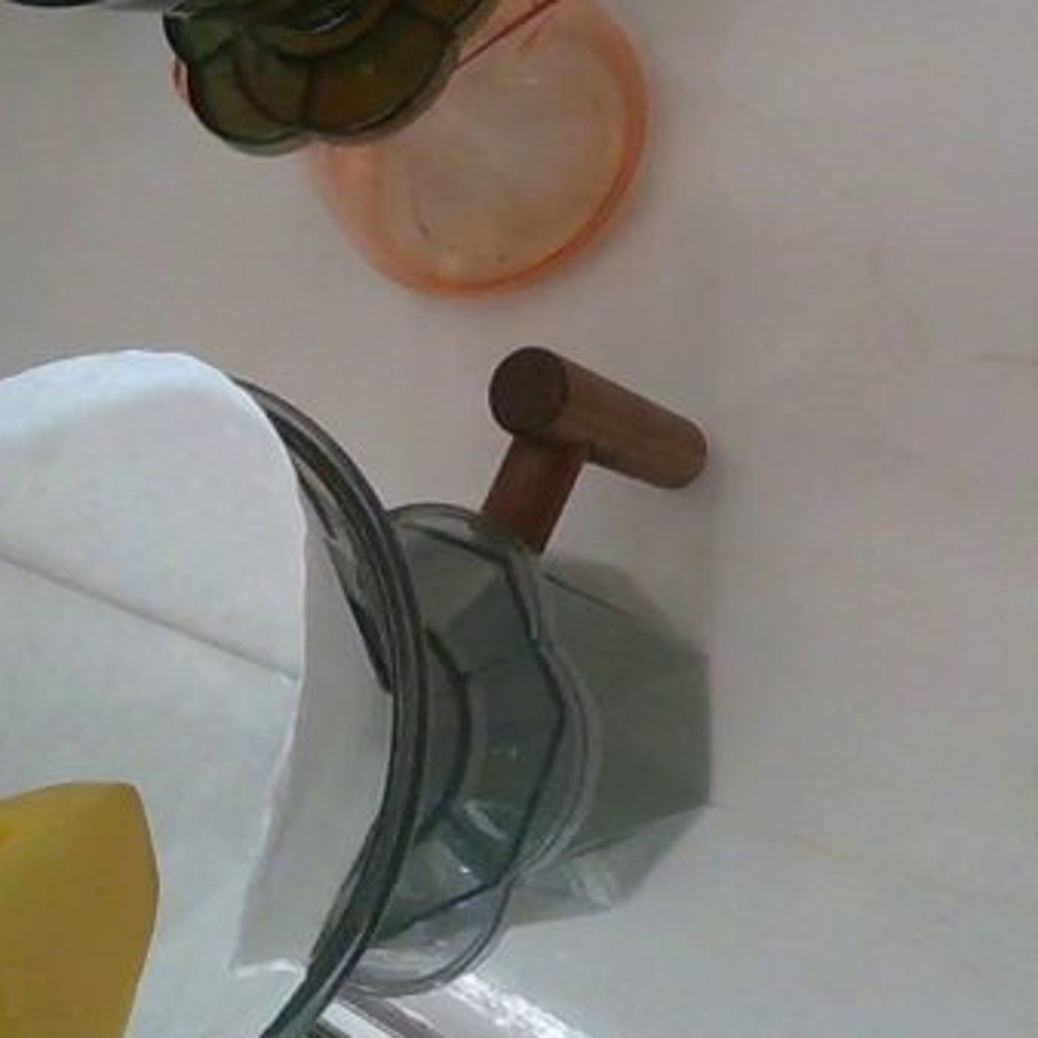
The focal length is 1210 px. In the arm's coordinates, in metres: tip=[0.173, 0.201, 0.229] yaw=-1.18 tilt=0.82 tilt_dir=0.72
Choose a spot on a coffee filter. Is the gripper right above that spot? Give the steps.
Coffee filter: pixel (59, 572)
Spot straight below the gripper: (917, 812)
Gap right in the image ≈ -0.104 m
Gap up in the image ≈ 0.034 m
Image right, in the arm's axes = (cos(yaw), sin(yaw)) = (cos(-1.18), sin(-1.18)) = (0.381, -0.925)
Image up, in the arm's axes = (-sin(yaw), cos(yaw)) = (0.925, 0.381)
Move = gap right × image right + gap up × image up = -0.104 × (0.381, -0.925) + 0.034 × (0.925, 0.381) = (-0.008, 0.109) m
Target = tip + move = (0.173, 0.201) + (-0.008, 0.109) = (0.165, 0.310) m
Distance to move = √((-0.008)² + 0.109²) = 0.109 m
Lined up (within 0.02 m)? 0.109 ≥ 0.02, so no
